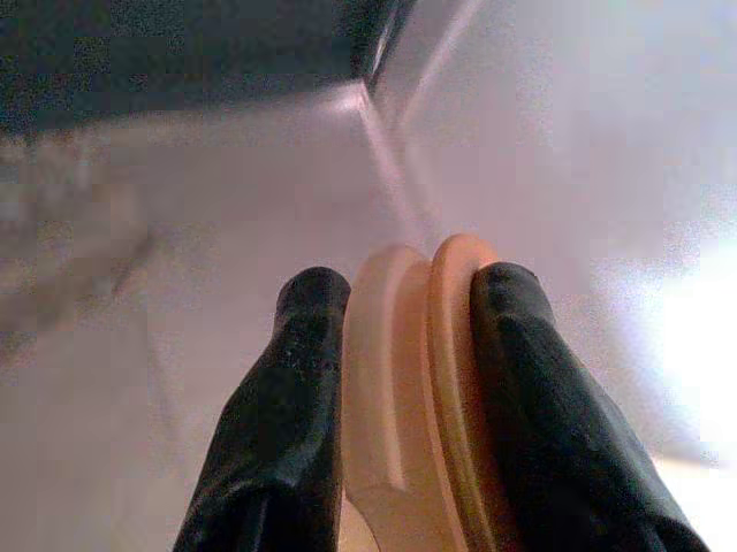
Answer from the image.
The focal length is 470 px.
Depth of the point at (485, 473) from the viewer (mm)? Roughly is fine. Use a full sentence.
Along the camera's viewing axis, the point at (485, 473) is 61 mm out.
How far away from the viewer does the point at (507, 314) sit (mm)? Roughly is fine. Use a full sentence.
Along the camera's viewing axis, the point at (507, 314) is 69 mm out.
How far off is the point at (404, 38) from whoever took this picture (mm)? Roughly is fine. Use a full sentence.
Seen from the camera, the point at (404, 38) lies at a depth of 744 mm.
How long would a straight line from the point at (350, 411) to the point at (357, 217) be (mm)? Roughly is fine. Use a full sentence.
Going straight from the point at (350, 411) to the point at (357, 217) covers 771 mm.
Is the camera more than 40 mm away from the point at (350, 411)? Yes or no?
Yes
Need the farther of the point at (389, 321) and the point at (357, 217) from the camera. Use a full sentence.
Between the point at (389, 321) and the point at (357, 217), the one lying at greater depth is the point at (357, 217).
need distance the point at (485, 473) to the point at (301, 110)
Answer in mm. Roughly is fine. Use a full sentence.
The real-world distance between the point at (485, 473) and the point at (301, 110) is approximately 860 mm.
